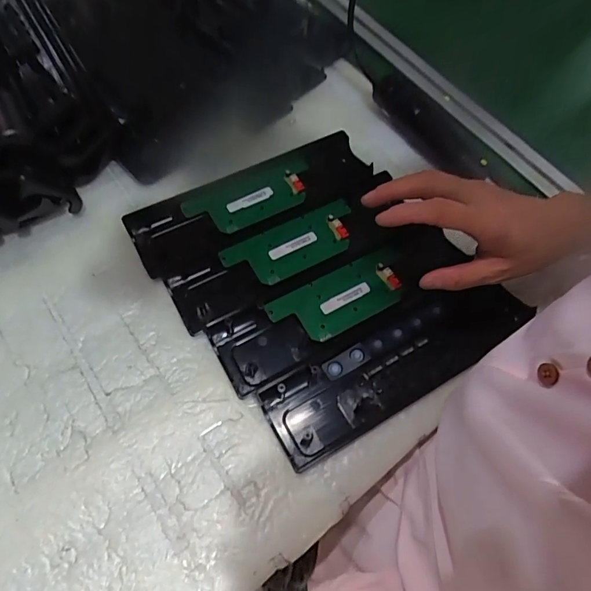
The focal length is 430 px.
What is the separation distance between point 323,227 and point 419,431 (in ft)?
0.663

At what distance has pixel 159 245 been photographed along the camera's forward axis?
0.400m

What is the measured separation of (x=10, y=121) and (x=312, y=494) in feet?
1.201

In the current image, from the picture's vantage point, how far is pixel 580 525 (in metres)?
0.143

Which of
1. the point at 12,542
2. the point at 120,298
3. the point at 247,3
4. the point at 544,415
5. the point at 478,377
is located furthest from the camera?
the point at 247,3

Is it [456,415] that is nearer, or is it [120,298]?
[456,415]

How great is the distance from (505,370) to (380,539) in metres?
0.196

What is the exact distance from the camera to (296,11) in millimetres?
538

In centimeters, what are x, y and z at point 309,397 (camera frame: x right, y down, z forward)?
(1.1, 8.3, 34.6)

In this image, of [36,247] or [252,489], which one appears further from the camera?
[36,247]

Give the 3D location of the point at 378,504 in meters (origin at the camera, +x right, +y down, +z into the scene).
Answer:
(0.071, 0.180, 0.367)

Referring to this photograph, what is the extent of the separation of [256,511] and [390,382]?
0.143 meters

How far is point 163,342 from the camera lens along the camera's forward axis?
0.367m

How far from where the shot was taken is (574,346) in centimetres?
20.7

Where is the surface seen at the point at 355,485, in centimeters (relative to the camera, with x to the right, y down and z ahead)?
(4.6, 14.5, 32.5)

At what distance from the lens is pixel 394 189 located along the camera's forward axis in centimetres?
31.4

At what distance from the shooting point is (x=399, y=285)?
0.385 m

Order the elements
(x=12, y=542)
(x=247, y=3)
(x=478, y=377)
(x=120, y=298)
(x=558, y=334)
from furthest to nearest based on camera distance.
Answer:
1. (x=247, y=3)
2. (x=120, y=298)
3. (x=12, y=542)
4. (x=478, y=377)
5. (x=558, y=334)

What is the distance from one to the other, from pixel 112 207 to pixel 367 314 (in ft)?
0.891

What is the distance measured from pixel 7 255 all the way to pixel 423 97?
1.540ft

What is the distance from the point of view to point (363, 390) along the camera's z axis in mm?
350

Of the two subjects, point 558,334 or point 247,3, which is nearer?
point 558,334

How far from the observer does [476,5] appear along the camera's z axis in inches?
34.10
